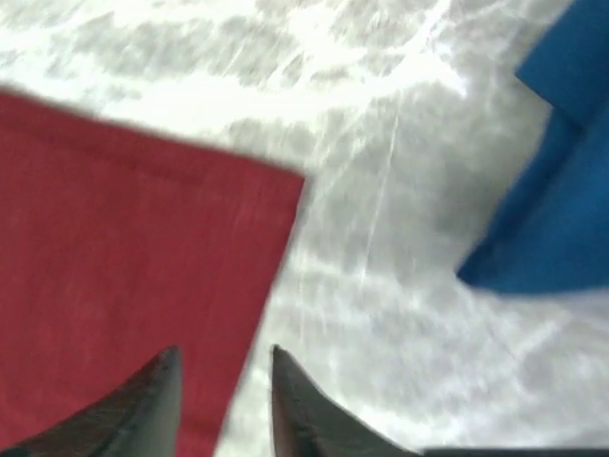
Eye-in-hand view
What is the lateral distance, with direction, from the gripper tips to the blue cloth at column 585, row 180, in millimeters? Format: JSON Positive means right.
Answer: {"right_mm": 91}
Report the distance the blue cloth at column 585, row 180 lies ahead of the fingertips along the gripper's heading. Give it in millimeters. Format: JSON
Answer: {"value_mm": 24}
